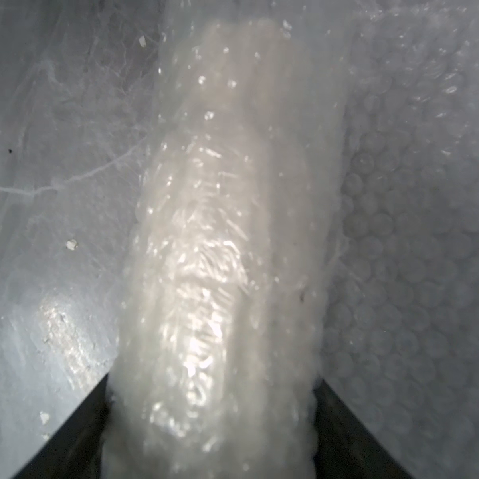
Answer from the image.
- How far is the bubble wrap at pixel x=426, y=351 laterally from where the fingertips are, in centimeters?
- right by 10.1 cm
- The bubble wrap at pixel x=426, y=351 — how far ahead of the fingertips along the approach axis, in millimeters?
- 24 mm
